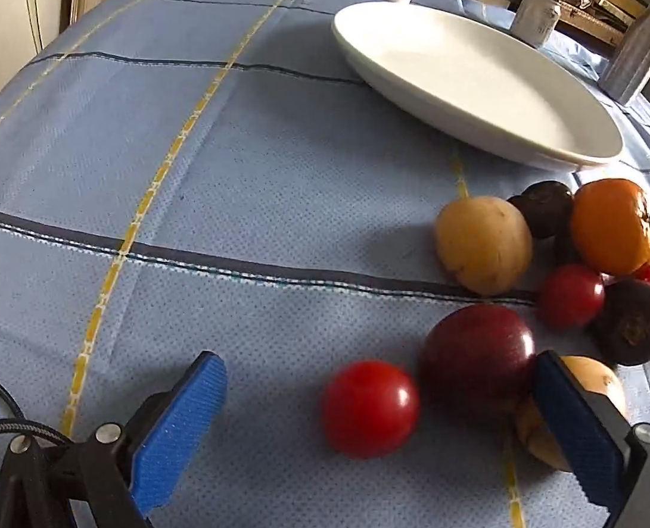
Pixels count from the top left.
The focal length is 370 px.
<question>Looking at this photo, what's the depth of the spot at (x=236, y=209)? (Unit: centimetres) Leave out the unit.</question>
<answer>16.1</answer>
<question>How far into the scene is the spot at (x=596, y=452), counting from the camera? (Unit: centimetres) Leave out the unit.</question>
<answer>5.7</answer>
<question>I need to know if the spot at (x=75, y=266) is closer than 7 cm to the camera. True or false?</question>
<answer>False.</answer>
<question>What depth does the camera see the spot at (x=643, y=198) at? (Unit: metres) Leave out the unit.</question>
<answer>0.116</answer>
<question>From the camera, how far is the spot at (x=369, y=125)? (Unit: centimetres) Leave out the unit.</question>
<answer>21.2</answer>
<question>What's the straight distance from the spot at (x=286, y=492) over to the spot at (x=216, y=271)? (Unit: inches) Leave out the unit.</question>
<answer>3.4</answer>
